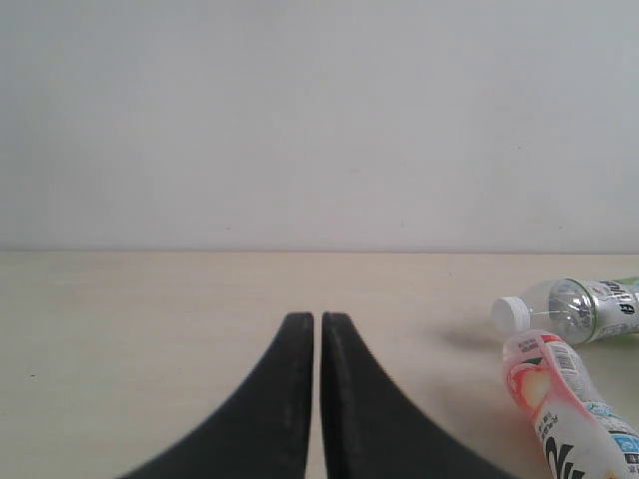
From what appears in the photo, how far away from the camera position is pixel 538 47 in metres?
0.646

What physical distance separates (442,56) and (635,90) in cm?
28.2

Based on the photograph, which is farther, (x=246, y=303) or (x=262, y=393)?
(x=246, y=303)

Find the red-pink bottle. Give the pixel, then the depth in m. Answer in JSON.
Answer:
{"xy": [564, 404], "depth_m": 0.315}

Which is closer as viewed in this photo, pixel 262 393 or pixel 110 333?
pixel 262 393

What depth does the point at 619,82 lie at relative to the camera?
26.65 inches

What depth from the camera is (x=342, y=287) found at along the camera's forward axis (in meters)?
0.626

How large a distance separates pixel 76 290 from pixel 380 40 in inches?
18.92

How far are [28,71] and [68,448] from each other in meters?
0.453

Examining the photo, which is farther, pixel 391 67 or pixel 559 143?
pixel 559 143

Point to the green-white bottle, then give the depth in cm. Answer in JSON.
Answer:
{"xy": [569, 304], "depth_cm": 50.7}

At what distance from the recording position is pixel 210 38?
1.983ft

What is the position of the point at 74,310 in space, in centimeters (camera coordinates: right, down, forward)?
(-26.8, 10.3, 54.7)

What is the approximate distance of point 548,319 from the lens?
1.670 ft

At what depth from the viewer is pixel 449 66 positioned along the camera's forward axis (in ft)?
2.114

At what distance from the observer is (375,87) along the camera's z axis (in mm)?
646

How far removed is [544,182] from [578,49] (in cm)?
18.5

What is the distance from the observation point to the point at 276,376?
0.085 m

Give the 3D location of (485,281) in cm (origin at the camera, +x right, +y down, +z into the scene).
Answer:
(22.6, 8.7, 66.5)
